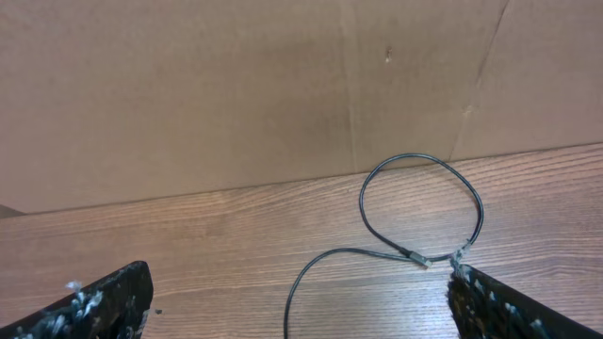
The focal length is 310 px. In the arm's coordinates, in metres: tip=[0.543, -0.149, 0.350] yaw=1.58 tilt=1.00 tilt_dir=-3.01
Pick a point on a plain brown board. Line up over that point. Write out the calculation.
Plain brown board: at (537, 112)
Going straight down, the gripper lands at: (349, 333)
Offset right in the picture ~ 0.257 m
Offset up in the picture ~ 0.242 m
Picture right, in the arm's axes = (cos(yaw), sin(yaw)) = (cos(1.58), sin(1.58)) = (-0.009, 1.000)
Picture up, in the arm's axes = (-sin(yaw), cos(yaw)) = (-1.000, -0.009)
Move = offset right * picture right + offset up * picture up = 0.257 * (-0.009, 1.000) + 0.242 * (-1.000, -0.009) = (-0.244, 0.255) m
Target = tip + move = (0.543, -0.149) + (-0.244, 0.255) = (0.299, 0.106) m
Distance to move = sqrt((-0.244)**2 + 0.255**2) = 0.353 m
Lined up already (within 0.02 m)? 0.353 >= 0.02, so no
